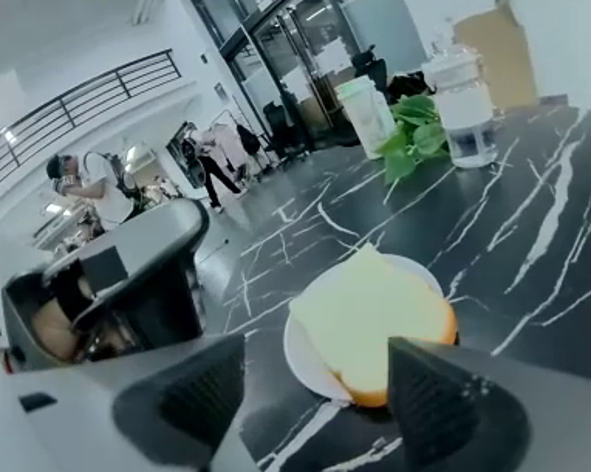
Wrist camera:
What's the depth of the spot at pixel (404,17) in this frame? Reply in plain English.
About 6.6 feet.
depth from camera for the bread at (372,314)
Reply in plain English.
That's 0.6 feet.
